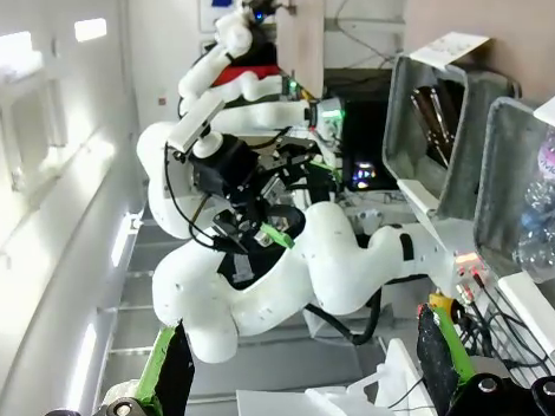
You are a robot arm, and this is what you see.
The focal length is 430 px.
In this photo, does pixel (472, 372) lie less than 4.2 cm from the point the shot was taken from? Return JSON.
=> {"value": false}
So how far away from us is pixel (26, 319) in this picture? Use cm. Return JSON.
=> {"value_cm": 230.9}
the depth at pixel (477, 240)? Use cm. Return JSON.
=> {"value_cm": 54.4}
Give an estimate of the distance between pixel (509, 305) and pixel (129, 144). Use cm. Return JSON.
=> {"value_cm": 467.2}
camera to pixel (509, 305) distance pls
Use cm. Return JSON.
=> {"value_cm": 76.6}
